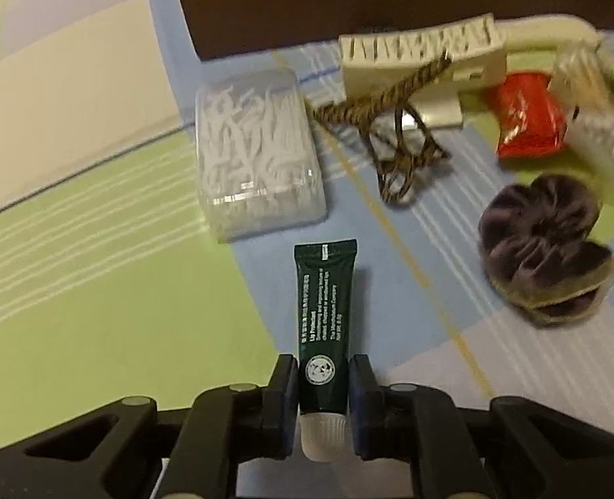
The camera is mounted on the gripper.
Q: Checking: how far is the red packet at (x=526, y=120) from my camera right now?
[A] 22.7 centimetres
[B] 12.6 centimetres
A: A
Q: Say how far the red packet at (x=526, y=120) is from the dark green tube at (x=322, y=314).
[A] 25.1 centimetres
[B] 15.1 centimetres
A: B
Q: closest to cam between the dark green tube at (x=322, y=314) and the point at (x=320, y=69)?
[A] the dark green tube at (x=322, y=314)
[B] the point at (x=320, y=69)
A: A
Q: Straight-line distance, the white comb-like holder at (x=421, y=58) to the point at (x=320, y=69)?
[A] 7.9 centimetres
[B] 1.8 centimetres
[C] 3.7 centimetres
A: A
Q: Of the white comb-like holder at (x=421, y=58) and the point at (x=548, y=467), which has the smaller depth?
[A] the white comb-like holder at (x=421, y=58)
[B] the point at (x=548, y=467)
A: B
Q: how about the point at (x=333, y=395), is it farther than 28 centimetres from the camera
[A] No
[B] Yes
A: A
